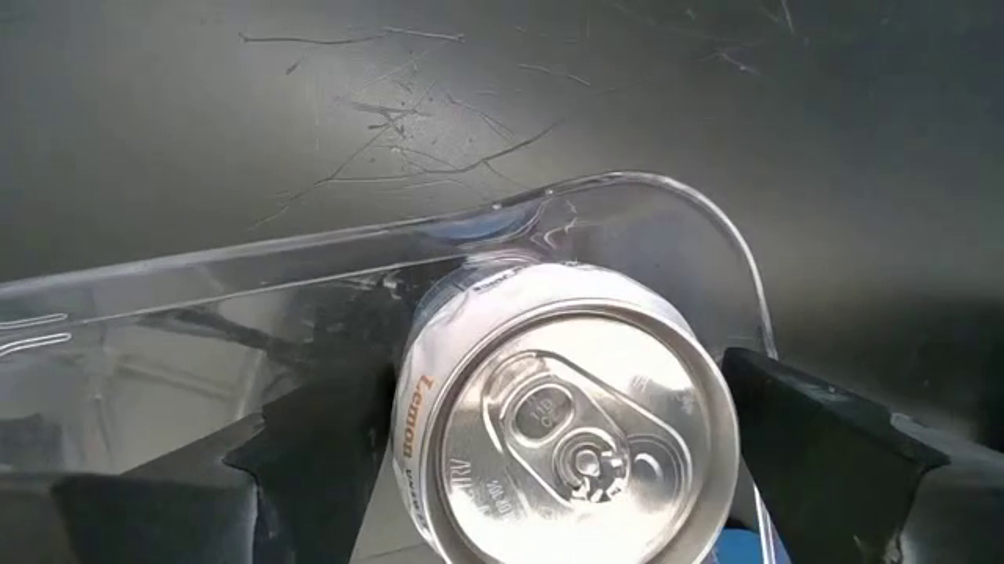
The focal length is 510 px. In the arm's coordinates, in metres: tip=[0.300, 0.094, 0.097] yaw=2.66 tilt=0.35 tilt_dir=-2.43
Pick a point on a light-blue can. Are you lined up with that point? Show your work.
Light-blue can: at (567, 431)
Where the gripper would land: (559, 370)
Offset right in the picture ≈ -0.005 m
Offset up in the picture ≈ -0.004 m
Picture right, in the arm's axes = (cos(yaw), sin(yaw)) = (cos(2.66), sin(2.66)) = (-0.886, 0.463)
Picture up, in the arm's axes = (-sin(yaw), cos(yaw)) = (-0.463, -0.886)
Move = offset right × picture right + offset up × picture up = -0.005 × (-0.886, 0.463) + (-0.004) × (-0.463, -0.886) = (0.006, 0.001) m
Target = tip + move = (0.300, 0.094) + (0.006, 0.001) = (0.306, 0.095) m
Distance to move = √(0.006² + 0.001²) = 0.006 m
Lined up (within 0.02 m)? 0.006 < 0.02, so yes
